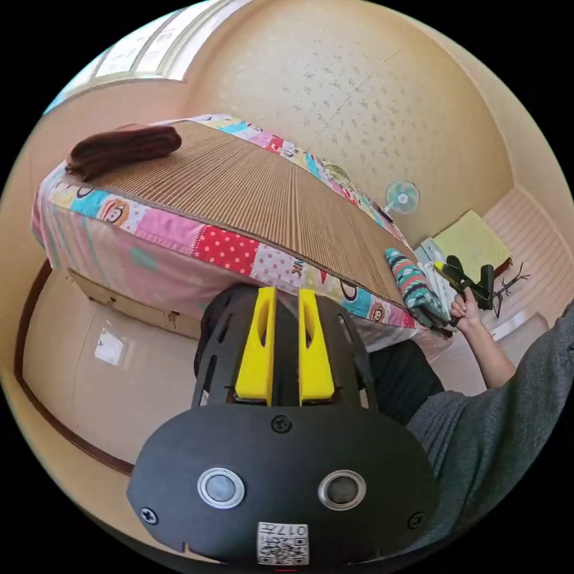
1. Tell me the distance from the viewpoint to point [379, 346].
718 millimetres or so.
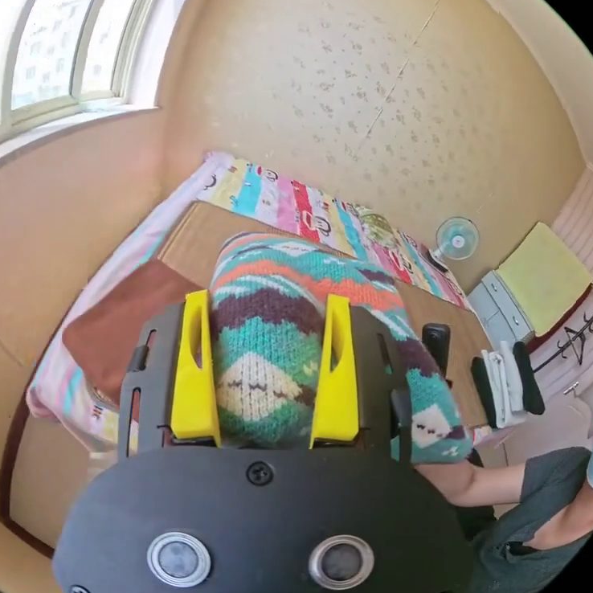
2. Tell me the distance from the viewpoint to point [419, 206].
1996 millimetres or so.
